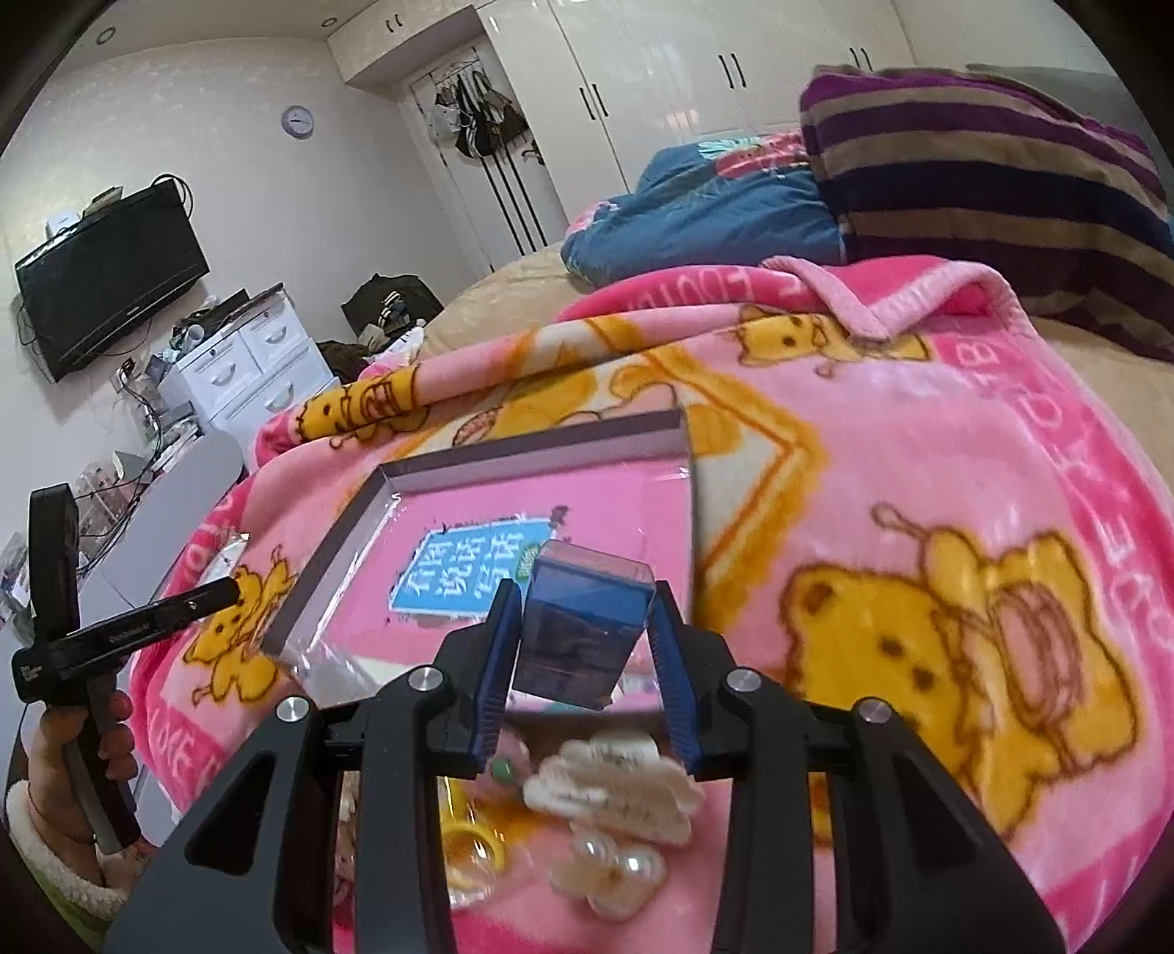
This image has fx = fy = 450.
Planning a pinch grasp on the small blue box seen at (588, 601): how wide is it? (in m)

0.03 m.

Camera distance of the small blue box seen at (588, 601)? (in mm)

108 mm.

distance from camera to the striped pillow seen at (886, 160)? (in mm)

330 mm.

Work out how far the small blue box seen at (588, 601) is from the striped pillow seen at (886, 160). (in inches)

23 in.

